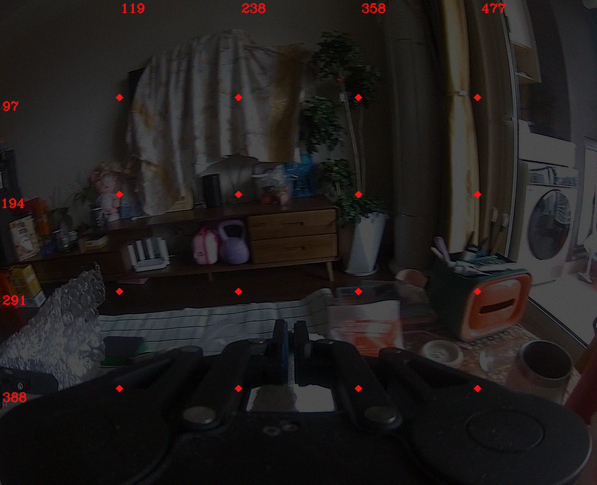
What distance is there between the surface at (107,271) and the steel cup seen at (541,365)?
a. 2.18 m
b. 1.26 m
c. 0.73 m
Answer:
a.
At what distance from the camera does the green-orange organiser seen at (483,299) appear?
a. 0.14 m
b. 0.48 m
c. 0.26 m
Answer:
b.
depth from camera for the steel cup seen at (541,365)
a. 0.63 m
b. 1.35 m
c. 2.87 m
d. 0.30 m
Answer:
d.
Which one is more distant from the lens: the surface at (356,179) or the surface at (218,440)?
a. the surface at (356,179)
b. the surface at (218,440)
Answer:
a.
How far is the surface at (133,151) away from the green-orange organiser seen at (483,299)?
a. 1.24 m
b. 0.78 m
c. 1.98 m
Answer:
c.
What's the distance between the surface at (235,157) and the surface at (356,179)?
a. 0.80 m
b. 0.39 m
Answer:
a.
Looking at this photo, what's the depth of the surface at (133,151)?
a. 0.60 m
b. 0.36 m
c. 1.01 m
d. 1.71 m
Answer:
d.
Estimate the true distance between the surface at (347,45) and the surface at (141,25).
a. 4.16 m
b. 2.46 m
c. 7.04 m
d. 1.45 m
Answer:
d.
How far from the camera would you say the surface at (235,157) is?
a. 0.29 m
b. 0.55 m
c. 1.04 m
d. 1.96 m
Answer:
d.
